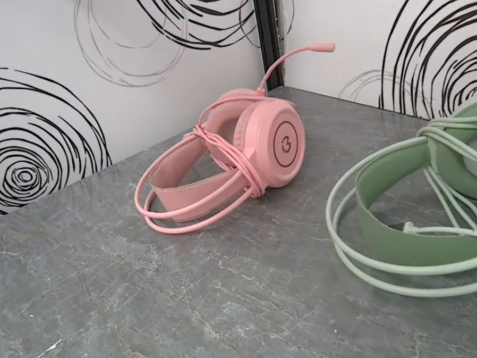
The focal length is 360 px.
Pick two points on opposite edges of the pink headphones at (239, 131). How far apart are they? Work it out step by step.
Actual size ~ 13.8 cm
Opposite edges: (218, 100), (275, 186)
Apparent size = sqrt((275 - 218)**2 + (186 - 100)**2) = 103 px
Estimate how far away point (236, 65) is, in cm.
77.0
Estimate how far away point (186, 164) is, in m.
0.511
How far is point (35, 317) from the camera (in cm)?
36.9
